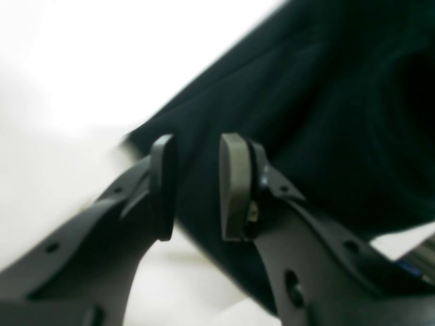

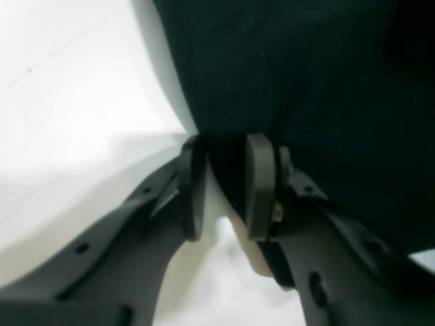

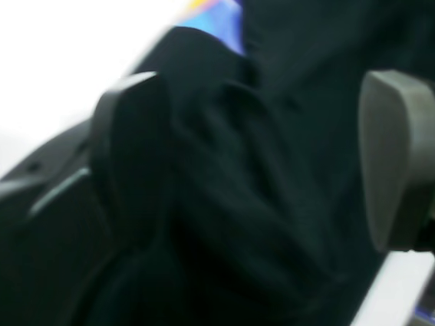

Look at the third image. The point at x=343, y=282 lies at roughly 23.1 centimetres from the camera.
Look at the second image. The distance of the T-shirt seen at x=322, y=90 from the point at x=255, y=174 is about 6.2 centimetres.
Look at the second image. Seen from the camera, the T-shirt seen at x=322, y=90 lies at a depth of 11.6 centimetres.
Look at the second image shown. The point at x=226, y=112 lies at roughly 10.8 centimetres from the camera.
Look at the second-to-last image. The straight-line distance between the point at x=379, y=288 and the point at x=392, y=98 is 12.5 centimetres.
